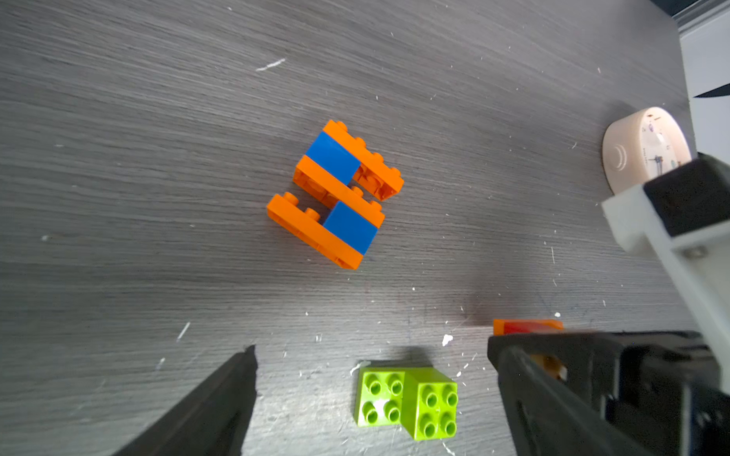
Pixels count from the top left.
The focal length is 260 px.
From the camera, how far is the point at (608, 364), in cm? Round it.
approx. 11 centimeters
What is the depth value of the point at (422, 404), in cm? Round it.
approx. 17 centimeters
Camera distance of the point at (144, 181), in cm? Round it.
approx. 16 centimeters
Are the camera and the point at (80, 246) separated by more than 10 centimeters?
yep
